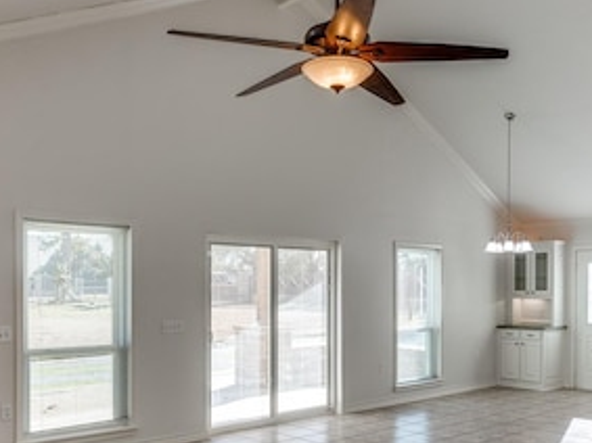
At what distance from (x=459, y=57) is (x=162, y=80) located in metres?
3.03

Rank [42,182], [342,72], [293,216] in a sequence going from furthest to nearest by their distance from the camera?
[293,216] > [42,182] > [342,72]

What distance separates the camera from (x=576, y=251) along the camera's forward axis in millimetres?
9018

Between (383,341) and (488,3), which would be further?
(383,341)

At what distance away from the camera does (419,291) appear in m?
8.33

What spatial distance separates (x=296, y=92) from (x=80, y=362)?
3259 millimetres

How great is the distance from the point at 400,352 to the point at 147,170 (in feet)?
12.7

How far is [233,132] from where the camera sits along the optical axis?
21.1 feet

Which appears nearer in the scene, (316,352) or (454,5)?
(454,5)

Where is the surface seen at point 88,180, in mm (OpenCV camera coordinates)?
(-1639, -302, 5587)

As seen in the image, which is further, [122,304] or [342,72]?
[122,304]

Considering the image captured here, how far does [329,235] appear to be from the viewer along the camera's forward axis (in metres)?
7.24

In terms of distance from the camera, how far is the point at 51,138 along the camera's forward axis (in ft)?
17.8

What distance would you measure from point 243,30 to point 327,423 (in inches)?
154

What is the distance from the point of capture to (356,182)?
7496mm

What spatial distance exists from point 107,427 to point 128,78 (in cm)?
291

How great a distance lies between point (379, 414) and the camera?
23.7 ft

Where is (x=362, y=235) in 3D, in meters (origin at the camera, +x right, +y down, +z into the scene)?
(0.77, 0.17, 7.54)

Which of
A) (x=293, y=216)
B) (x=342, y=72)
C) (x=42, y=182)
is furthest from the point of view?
(x=293, y=216)

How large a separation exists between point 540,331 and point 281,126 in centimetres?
458

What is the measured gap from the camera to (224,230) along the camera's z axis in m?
6.40

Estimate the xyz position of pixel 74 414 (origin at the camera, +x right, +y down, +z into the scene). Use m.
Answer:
(-1.82, 1.61, 5.56)

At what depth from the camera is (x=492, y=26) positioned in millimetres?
5942
